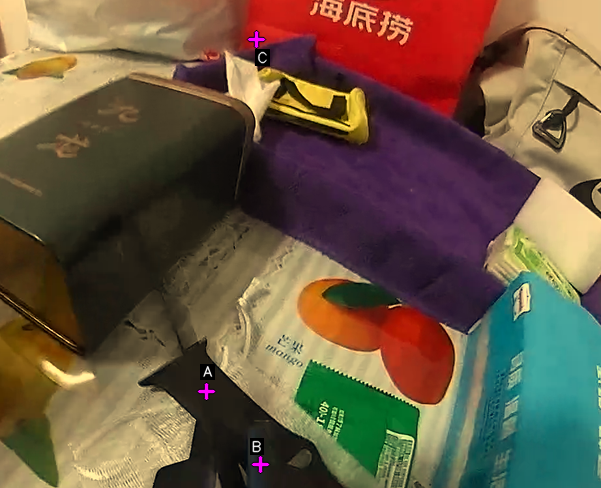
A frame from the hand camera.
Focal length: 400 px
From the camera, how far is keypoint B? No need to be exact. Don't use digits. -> Eighty-seven millimetres
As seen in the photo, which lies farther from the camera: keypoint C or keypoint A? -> Keypoint C
